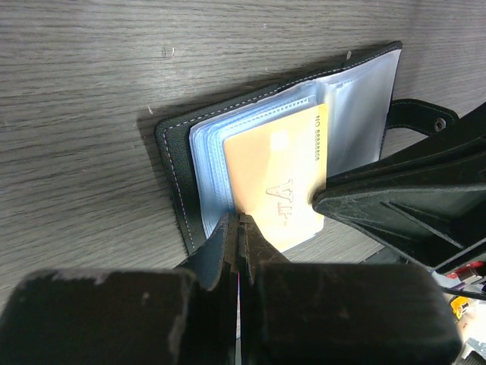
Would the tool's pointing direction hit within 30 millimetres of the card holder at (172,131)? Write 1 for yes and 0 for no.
0

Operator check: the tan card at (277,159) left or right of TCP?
right

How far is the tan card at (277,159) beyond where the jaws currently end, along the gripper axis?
0.02 metres

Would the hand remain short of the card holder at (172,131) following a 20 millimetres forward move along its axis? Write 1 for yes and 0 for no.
0

